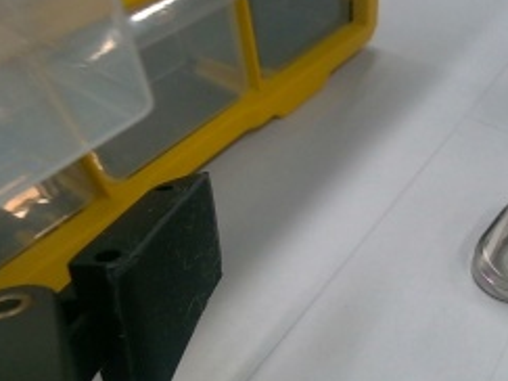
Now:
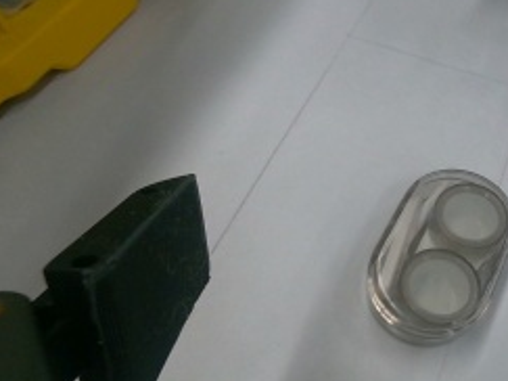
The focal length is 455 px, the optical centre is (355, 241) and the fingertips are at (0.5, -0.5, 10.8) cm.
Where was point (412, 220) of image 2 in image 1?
[506, 225]
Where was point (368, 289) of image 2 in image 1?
[475, 261]
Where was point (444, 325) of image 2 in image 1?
out of view
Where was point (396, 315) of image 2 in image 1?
[494, 274]
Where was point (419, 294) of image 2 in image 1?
out of view
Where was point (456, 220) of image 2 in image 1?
out of view
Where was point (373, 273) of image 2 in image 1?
[479, 250]
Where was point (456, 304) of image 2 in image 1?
out of view
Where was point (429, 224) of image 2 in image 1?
out of view
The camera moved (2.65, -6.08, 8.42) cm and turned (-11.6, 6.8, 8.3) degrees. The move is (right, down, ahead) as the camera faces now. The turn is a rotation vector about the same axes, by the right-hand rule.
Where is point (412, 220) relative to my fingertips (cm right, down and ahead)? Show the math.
Same point in image 1: (506, 225)
Lens distortion: small
Corrected for the turn = (506, 225) rotated by (11.6, -6.8, -8.3) degrees = (441, 115)
Parallax in y = 115 - 220 = -105 px
Pixels from centre = 115 - 241 = -126 px
Depth = (focal length * move down - pixels from centre * move ahead) / parallax = (455 * (-6.08) - (-126) * 8.42) / (-105) = (-2766.4 - (-1060.92)) / (-105) = -1705.48 / (-105) = 16.2 cm
Right of the camera = (x - centre x) * depth / focal length = (412 - 355) * 16.2 / 455 = 2.0 cm
Down from the camera = (y - centre y) * depth / focal length = (220 - 241) * 16.2 / 455 = -0.7 cm
Offset = (right, down, depth) - fingertips = (2.0, -0.7, 16.2) - (0.5, -0.5, 10.8) = (1.5, -0.2, 5.4) cm
Between the fingers? no
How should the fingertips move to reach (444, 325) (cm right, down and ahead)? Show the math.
Same point in image 1: out of view, so can't triangulate
Depth by eye ≈ 14.2 cm
Right of the camera = (x - centre x) * depth / focal length = (444 - 355) * 14.2 / 455 = 2.8 cm
Down from the camera = (y - centre y) * depth / focal length = (325 - 241) * 14.2 / 455 = 2.6 cm
Offset = (right, down, depth) - fingertips = (2.8, 2.6, 14.2) - (0.5, -0.5, 10.8) = (2.3, 3.1, 3.4) cm
Between the fingers? no
